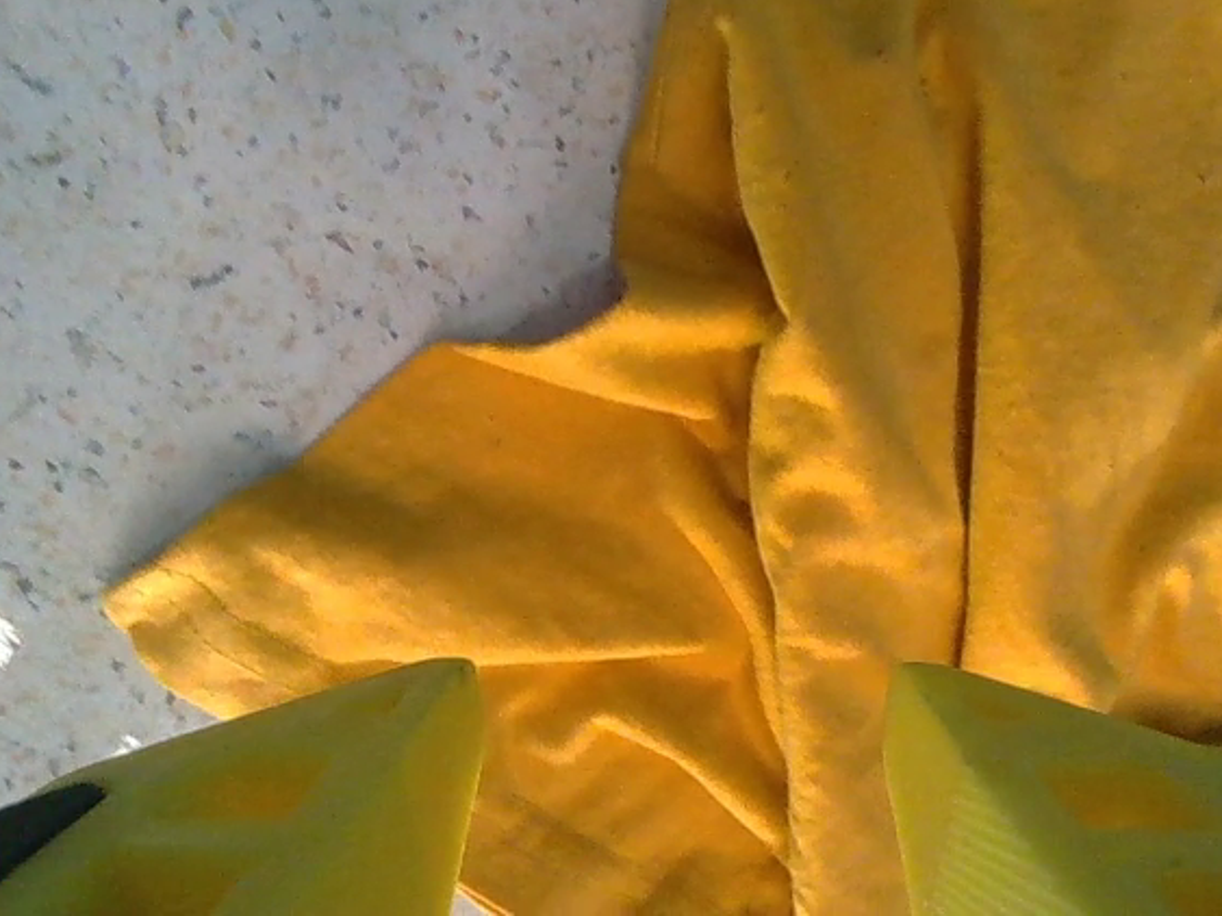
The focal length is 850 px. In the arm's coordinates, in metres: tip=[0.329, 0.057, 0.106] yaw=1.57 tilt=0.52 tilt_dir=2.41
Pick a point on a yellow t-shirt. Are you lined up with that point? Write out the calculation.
Yellow t-shirt: at (927, 389)
Spot straight below the gripper: (532, 520)
Offset right in the image ≈ 0.084 m
Offset up in the image ≈ 0.025 m
Image right, in the arm's axes = (cos(yaw), sin(yaw)) = (cos(1.57), sin(1.57)) = (0.001, 1.000)
Image up, in the arm's axes = (-sin(yaw), cos(yaw)) = (-1.000, 0.001)
Move = offset right × image right + offset up × image up = 0.084 × (0.001, 1.000) + 0.025 × (-1.000, 0.001) = (-0.025, 0.084) m
Goal = tip + move = (0.329, 0.057) + (-0.025, 0.084) = (0.304, 0.141) m
Distance to move = √((-0.025)² + 0.084²) = 0.088 m
Lined up (within 0.02 m)? 0.088 ≥ 0.02, so no
